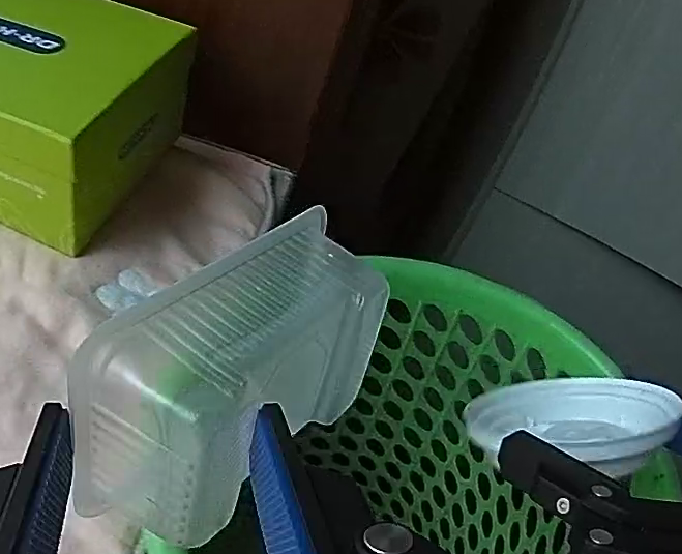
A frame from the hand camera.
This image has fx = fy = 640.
What distance separates the lime green shoe box at [3, 97] from the camera?
=> 279mm, roughly.
The green perforated basket at [456, 386] and the lime green shoe box at [3, 97]: distance?
=> I get 314mm.
Tell me if the spot at [119, 132] is farther away than the green perforated basket at [456, 386].
=> no
How much extra distance from the camera does the spot at [428, 212] have compared with the spot at [379, 536]?
=> 764mm.
please estimate depth for the spot at [469, 449]
=> Maybe 416mm.
Looking at this photo, what's the depth of the spot at [293, 94]?
=> The spot at [293, 94] sits about 424mm away.
